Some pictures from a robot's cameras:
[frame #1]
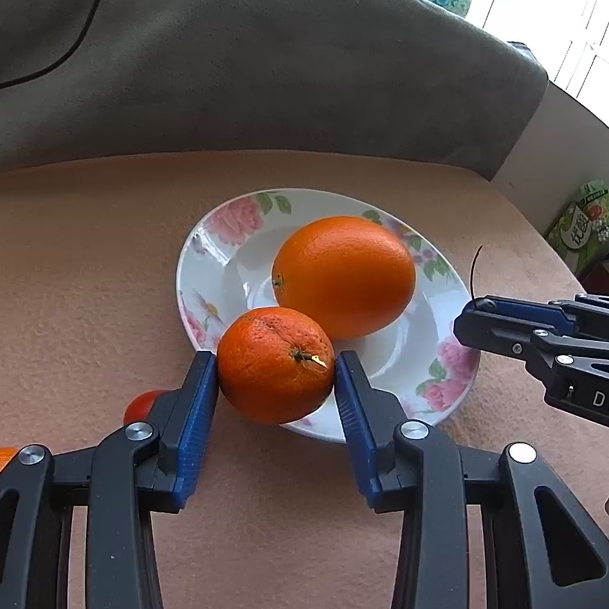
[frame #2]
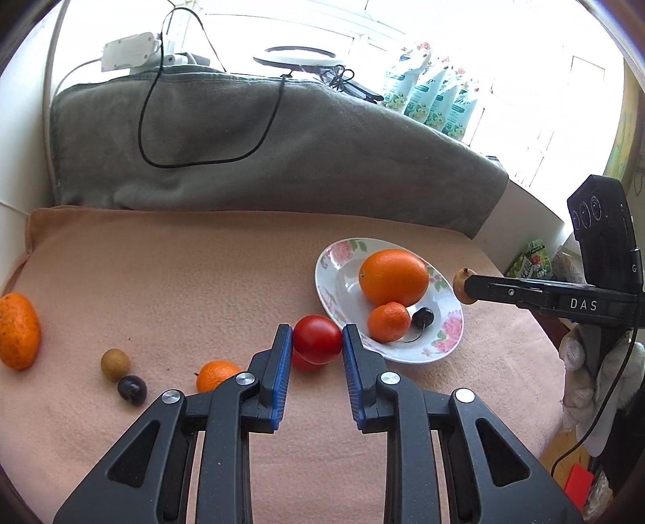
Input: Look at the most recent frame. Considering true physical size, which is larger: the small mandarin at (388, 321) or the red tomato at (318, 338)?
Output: small mandarin
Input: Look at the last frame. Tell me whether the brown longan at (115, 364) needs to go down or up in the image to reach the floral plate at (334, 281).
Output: up
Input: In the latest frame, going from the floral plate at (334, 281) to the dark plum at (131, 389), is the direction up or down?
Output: down
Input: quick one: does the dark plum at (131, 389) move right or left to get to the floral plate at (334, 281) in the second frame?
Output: right
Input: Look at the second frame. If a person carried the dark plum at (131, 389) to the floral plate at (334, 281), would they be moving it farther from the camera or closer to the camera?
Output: farther
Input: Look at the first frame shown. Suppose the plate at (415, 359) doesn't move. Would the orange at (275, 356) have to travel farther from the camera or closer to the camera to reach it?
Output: farther
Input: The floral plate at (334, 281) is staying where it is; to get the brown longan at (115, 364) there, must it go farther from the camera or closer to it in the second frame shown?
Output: farther
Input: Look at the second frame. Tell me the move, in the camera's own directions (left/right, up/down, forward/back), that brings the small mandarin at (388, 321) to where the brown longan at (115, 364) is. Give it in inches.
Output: left 8.5, down 1.0 and back 3.2
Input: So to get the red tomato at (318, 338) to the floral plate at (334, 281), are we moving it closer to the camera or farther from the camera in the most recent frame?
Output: farther
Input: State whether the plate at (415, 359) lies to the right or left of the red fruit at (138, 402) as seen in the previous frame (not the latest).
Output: right
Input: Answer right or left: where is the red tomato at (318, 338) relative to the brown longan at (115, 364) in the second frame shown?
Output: right
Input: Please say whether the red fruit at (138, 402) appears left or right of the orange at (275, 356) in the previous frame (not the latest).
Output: left
